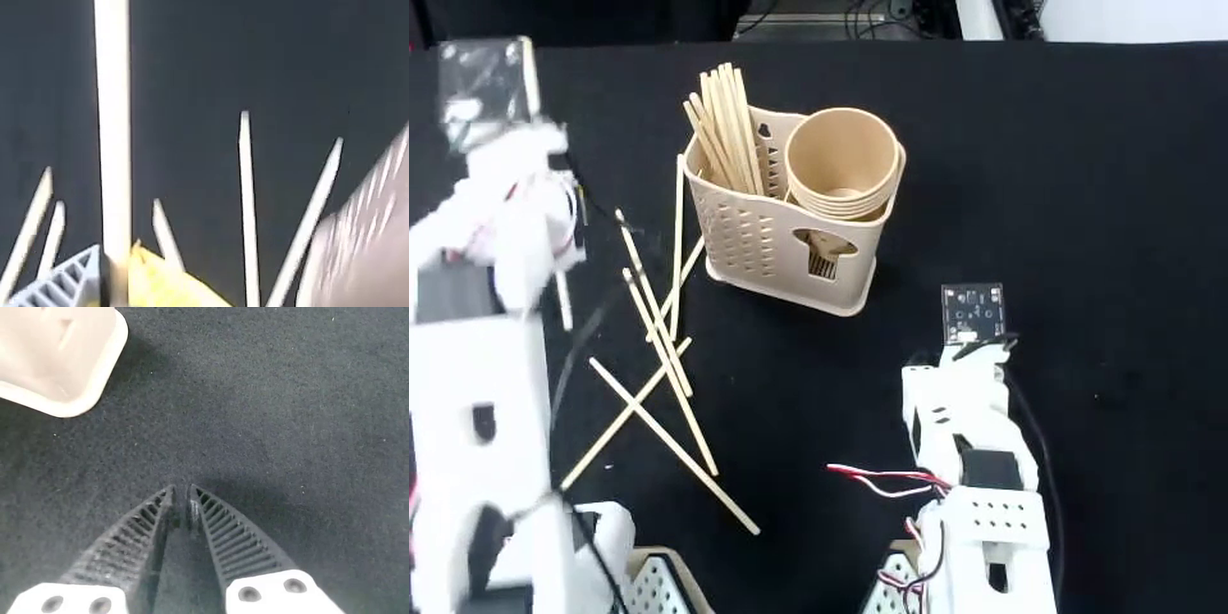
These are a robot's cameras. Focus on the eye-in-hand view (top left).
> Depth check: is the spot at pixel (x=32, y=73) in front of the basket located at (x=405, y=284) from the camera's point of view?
No.
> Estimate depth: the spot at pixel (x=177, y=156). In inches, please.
It's roughly 13.4 inches from the lens.
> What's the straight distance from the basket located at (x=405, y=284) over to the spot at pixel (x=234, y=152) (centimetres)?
Looks like 15.7 centimetres.
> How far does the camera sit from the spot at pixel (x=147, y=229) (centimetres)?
I'd estimate 31.7 centimetres.
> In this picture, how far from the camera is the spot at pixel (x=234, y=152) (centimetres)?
That's 34.5 centimetres.
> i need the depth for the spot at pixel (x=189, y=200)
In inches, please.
It's roughly 12.9 inches from the lens.
